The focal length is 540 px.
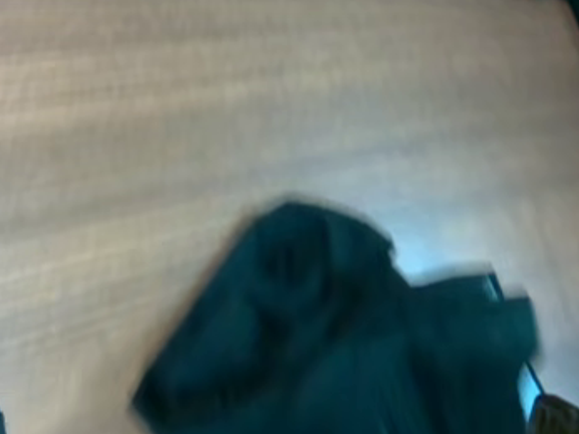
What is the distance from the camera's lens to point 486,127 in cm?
39.4

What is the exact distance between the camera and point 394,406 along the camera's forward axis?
294 millimetres

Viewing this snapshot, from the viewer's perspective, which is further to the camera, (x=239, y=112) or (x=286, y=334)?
(x=239, y=112)

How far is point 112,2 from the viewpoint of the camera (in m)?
0.298

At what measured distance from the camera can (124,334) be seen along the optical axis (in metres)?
0.256

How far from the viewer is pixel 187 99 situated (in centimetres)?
30.2

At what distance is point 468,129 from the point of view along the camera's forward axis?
38.6 cm

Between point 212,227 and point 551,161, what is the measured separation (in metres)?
0.272

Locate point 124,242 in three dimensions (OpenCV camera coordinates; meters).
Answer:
(-0.083, 0.013, 0.267)

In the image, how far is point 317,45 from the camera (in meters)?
0.349

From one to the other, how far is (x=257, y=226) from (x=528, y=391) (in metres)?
0.195

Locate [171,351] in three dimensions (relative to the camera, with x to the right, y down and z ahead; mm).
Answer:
(-58, 66, 262)

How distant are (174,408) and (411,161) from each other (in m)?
0.212

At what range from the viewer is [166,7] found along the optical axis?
12.26 inches

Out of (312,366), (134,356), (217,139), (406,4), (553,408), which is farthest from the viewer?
(406,4)

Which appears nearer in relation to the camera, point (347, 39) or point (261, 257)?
point (261, 257)

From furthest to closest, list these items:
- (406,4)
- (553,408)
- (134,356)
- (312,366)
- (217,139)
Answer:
1. (406,4)
2. (217,139)
3. (312,366)
4. (134,356)
5. (553,408)

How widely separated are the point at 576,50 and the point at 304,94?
26.9 cm

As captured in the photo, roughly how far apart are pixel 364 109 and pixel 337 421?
0.191 metres

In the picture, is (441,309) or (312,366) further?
(441,309)

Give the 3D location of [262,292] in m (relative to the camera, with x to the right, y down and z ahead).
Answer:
(-0.014, 0.040, 0.285)

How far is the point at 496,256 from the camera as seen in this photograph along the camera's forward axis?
367mm

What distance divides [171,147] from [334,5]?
157mm
